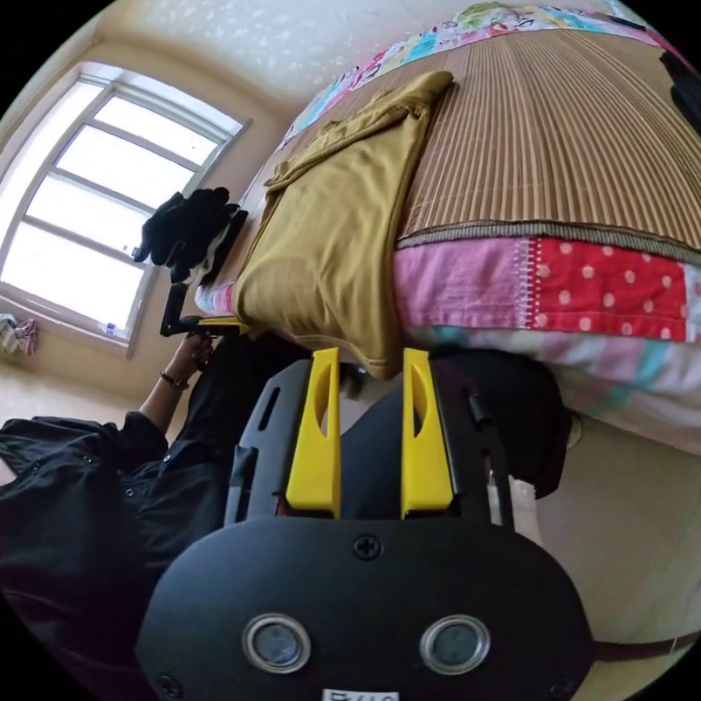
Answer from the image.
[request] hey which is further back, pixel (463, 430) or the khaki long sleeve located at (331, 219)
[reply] The khaki long sleeve located at (331, 219)
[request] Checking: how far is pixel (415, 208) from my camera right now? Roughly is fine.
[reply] 22 cm
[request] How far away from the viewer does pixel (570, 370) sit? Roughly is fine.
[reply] 14 cm
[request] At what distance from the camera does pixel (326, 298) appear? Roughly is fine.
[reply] 27 cm
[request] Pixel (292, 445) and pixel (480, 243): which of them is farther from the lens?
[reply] Pixel (480, 243)
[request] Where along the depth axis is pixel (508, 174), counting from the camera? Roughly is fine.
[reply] 15 cm
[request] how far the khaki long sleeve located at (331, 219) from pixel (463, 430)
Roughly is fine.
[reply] 32 cm
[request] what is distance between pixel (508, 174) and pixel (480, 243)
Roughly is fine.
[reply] 8 cm
